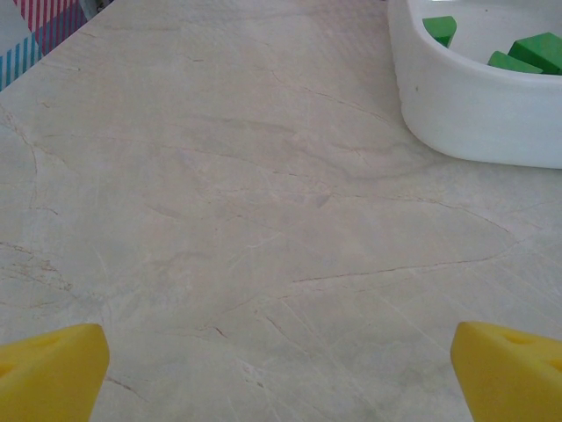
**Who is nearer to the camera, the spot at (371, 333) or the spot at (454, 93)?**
the spot at (371, 333)

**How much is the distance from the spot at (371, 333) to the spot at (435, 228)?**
7.0 centimeters

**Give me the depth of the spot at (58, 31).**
37.5 centimeters

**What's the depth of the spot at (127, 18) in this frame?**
33.8 centimeters

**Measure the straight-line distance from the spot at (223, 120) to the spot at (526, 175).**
19.4 centimeters

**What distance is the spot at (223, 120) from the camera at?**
23.8 centimeters

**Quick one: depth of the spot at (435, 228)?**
18.1 centimeters

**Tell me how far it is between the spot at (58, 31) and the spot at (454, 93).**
41.1 centimeters

